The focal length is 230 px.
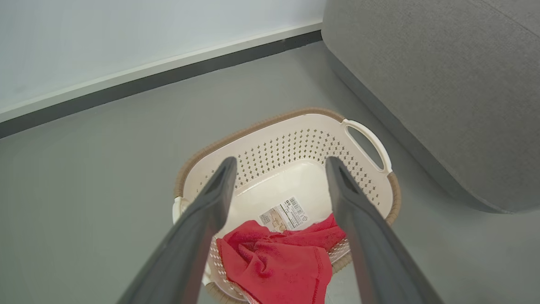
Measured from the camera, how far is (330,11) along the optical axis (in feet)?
1.566

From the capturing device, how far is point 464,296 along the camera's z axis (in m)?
0.356

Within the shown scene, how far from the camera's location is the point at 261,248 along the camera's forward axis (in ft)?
1.004

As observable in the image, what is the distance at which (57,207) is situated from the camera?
432 millimetres

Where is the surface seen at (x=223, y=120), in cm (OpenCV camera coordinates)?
(-11.0, -7.5, 54.8)

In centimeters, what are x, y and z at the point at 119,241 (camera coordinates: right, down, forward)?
(-27.2, 16.2, 40.2)

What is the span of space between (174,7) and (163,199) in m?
0.400

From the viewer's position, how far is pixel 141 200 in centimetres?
44.3

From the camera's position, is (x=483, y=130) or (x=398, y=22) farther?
(x=398, y=22)

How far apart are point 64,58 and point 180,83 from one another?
237mm

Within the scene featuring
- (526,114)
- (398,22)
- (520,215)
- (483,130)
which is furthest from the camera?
(520,215)

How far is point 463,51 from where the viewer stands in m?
0.289

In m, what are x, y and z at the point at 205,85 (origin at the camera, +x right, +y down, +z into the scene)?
(-0.172, -0.178, 0.606)

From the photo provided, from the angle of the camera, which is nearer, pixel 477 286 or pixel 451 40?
pixel 451 40

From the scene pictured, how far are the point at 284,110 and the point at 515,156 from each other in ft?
1.415

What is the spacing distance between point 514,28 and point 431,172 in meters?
0.262

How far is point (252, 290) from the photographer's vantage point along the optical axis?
0.818 feet

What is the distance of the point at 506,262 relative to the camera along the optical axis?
1.260ft

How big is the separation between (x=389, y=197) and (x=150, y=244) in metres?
0.413

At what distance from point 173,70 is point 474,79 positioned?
61.3cm

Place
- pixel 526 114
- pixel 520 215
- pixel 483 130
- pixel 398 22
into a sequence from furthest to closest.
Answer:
pixel 520 215 → pixel 398 22 → pixel 483 130 → pixel 526 114

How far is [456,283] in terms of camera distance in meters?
0.368

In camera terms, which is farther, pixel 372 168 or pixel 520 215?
pixel 520 215
